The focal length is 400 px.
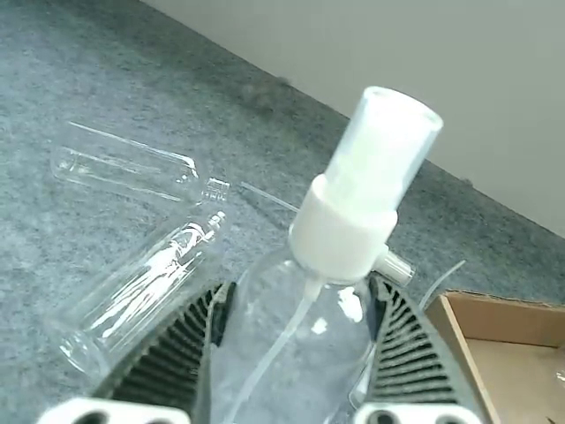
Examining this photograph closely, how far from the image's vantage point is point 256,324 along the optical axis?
0.112m

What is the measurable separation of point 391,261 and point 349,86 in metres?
0.255

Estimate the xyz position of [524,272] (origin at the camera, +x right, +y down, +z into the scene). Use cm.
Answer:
(20.8, 5.4, 35.9)

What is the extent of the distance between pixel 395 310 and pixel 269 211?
21.6 cm

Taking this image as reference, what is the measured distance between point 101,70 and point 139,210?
203 mm

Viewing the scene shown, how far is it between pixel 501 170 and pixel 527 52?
119mm

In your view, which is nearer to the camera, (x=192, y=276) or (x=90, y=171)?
(x=192, y=276)

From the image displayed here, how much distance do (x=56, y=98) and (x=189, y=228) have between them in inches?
7.08

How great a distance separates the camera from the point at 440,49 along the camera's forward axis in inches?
15.85

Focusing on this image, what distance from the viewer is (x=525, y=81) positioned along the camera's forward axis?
378 mm

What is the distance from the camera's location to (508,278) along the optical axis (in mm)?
345

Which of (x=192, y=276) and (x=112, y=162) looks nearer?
(x=192, y=276)

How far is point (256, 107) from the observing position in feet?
1.432

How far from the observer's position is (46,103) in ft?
1.086

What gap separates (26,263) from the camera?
0.727 feet

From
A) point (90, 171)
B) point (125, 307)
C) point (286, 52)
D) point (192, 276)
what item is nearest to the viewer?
point (125, 307)

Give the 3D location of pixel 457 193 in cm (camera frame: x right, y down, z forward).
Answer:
(17.5, -2.1, 42.6)

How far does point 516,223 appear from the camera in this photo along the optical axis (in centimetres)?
41.6

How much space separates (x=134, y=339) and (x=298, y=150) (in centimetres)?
24.4

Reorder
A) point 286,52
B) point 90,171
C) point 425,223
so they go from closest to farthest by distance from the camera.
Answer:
1. point 90,171
2. point 425,223
3. point 286,52

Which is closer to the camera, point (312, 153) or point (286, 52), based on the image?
point (312, 153)

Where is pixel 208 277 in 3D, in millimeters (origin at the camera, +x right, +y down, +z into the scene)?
(-53, 41, 251)

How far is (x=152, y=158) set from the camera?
12.59 inches
